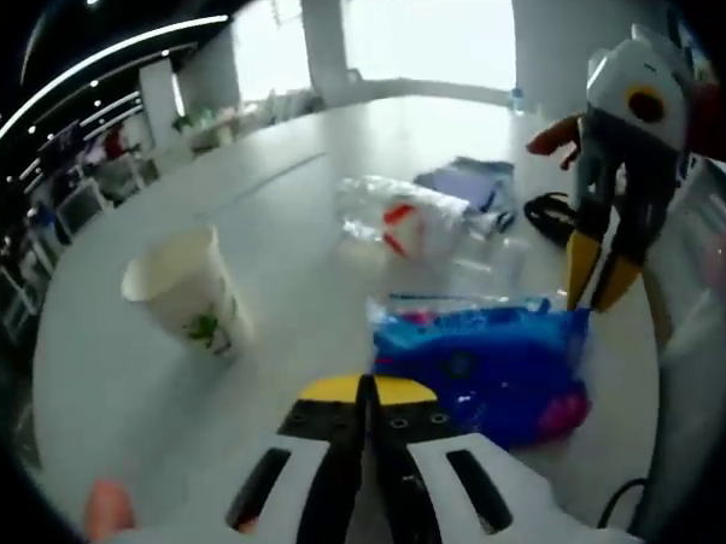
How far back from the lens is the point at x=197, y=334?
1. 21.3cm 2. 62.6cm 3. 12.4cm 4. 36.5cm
3
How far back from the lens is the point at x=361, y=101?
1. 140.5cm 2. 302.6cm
1
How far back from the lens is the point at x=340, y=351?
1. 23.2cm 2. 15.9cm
2
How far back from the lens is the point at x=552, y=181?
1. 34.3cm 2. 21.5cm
1
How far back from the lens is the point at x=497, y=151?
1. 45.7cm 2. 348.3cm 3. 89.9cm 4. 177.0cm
1
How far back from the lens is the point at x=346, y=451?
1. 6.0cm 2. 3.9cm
1
